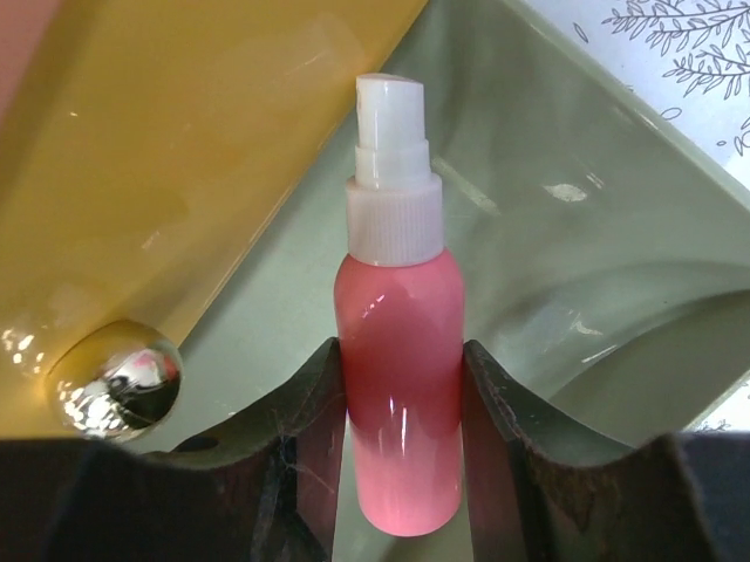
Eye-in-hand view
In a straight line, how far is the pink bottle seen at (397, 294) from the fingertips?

~40 mm

